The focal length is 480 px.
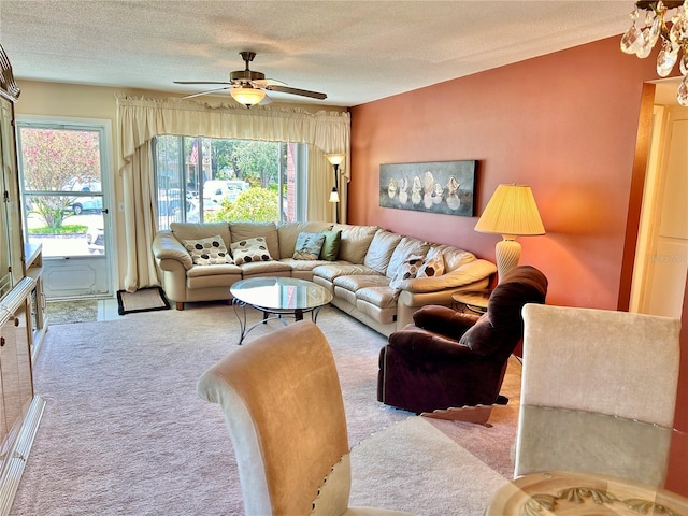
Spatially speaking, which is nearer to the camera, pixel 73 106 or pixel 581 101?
pixel 581 101

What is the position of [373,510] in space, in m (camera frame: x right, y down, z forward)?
(0.09, 0.79, 1.50)

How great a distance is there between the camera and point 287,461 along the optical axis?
1267 mm

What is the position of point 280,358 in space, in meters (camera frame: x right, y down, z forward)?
(-0.18, 0.28, 1.36)

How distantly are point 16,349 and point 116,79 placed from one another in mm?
3389

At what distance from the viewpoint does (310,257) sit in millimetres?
5773

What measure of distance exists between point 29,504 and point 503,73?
4211 mm

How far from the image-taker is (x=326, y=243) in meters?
5.84

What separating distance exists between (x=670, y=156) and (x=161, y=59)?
13.4 ft

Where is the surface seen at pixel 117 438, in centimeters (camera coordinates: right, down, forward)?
(-124, 98, 264)

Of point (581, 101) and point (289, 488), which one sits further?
point (581, 101)

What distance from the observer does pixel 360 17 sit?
2824 millimetres

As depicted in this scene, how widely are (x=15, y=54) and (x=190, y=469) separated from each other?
3.62 meters

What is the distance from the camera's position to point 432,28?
2986 millimetres

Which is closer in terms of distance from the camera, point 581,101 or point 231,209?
point 581,101

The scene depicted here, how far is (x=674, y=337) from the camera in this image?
1730mm

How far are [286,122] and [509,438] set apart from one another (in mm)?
4761

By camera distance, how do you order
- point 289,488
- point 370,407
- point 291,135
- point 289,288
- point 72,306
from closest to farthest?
point 289,488
point 370,407
point 289,288
point 72,306
point 291,135

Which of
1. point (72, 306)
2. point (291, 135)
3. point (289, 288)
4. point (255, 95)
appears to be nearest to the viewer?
point (255, 95)

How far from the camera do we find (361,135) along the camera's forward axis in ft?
20.8

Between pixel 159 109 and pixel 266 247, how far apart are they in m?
1.99

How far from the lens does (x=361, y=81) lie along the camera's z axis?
15.5 ft

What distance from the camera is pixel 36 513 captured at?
2033 millimetres
